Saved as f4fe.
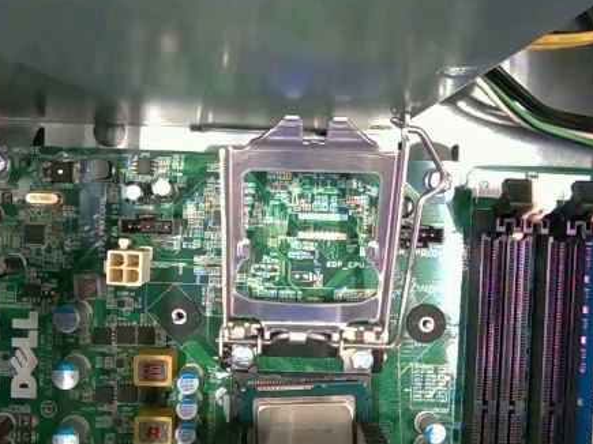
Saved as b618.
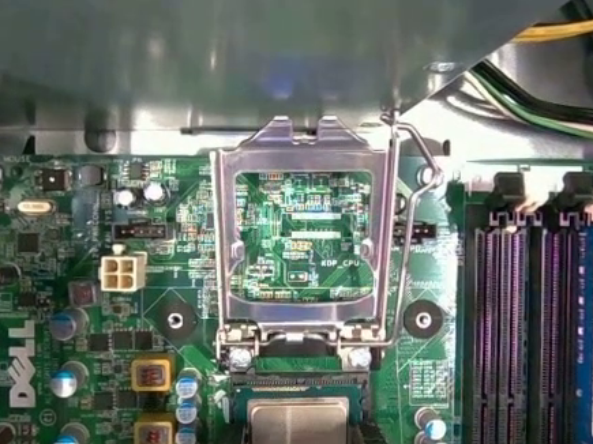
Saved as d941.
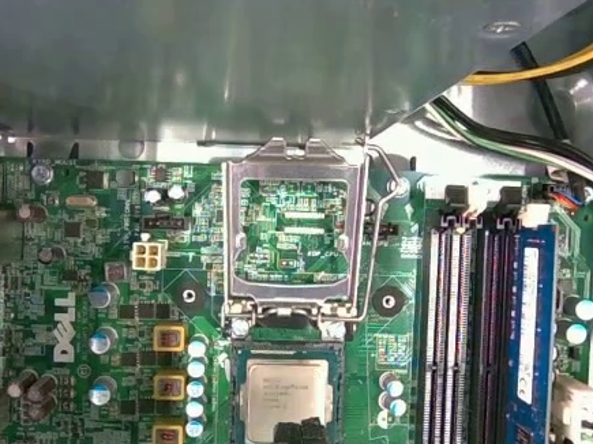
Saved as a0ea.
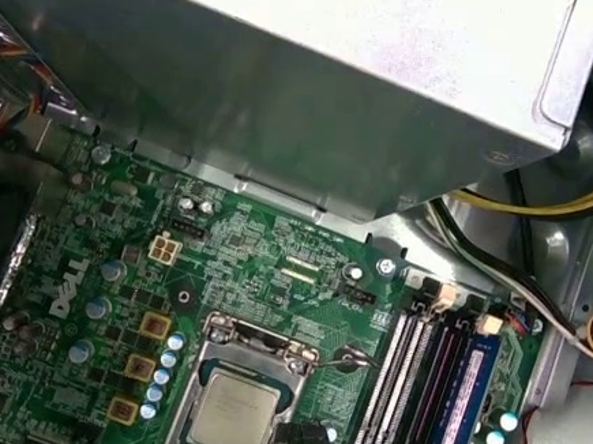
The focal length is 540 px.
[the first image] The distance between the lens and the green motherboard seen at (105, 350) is 16 cm.
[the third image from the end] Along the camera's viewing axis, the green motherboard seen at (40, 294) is 16 cm out.
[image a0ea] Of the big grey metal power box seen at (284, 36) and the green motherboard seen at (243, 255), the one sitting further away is the green motherboard.
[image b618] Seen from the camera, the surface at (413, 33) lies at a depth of 8 cm.
